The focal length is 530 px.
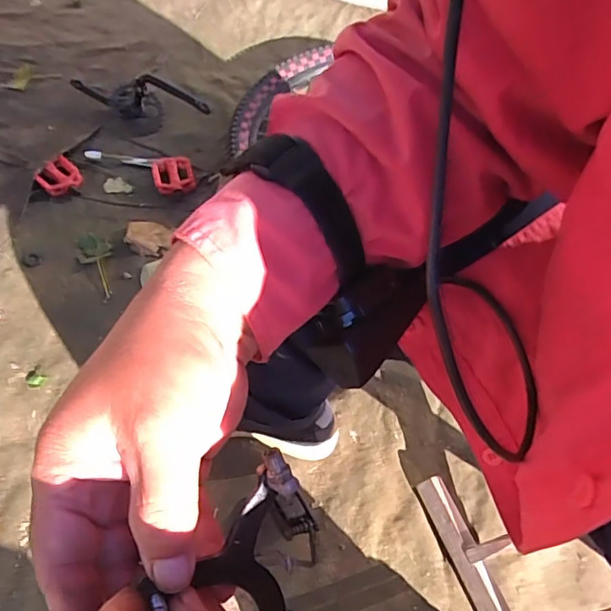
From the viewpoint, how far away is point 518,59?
0.789 ft

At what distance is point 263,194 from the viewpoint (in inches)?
9.70

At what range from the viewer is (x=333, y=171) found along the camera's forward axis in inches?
10.15

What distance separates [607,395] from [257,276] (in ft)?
0.47

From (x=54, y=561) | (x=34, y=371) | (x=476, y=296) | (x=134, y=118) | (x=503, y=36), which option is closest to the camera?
(x=54, y=561)

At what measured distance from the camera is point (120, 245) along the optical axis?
3.067 feet

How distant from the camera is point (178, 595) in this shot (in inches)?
7.17

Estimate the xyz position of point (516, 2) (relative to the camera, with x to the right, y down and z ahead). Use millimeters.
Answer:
(78, -110, 228)

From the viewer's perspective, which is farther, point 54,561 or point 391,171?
point 391,171

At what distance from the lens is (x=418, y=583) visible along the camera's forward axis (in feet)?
2.12

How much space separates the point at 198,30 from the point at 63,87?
370mm

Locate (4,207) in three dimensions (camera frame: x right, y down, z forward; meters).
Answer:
(-0.542, -0.170, 0.952)

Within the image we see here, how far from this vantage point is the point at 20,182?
974 millimetres

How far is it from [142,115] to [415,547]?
94.8cm

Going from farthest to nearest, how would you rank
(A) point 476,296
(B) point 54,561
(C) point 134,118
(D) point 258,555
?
(C) point 134,118, (D) point 258,555, (A) point 476,296, (B) point 54,561

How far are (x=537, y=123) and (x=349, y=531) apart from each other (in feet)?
1.87

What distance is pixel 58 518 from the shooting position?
18.6 centimetres

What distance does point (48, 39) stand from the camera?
1.26 m

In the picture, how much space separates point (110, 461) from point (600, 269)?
206mm

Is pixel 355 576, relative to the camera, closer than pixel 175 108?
Yes

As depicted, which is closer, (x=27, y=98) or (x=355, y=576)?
(x=355, y=576)

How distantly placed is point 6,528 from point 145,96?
0.81m

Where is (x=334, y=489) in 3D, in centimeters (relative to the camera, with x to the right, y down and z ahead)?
(4.0, 25.5, 70.6)
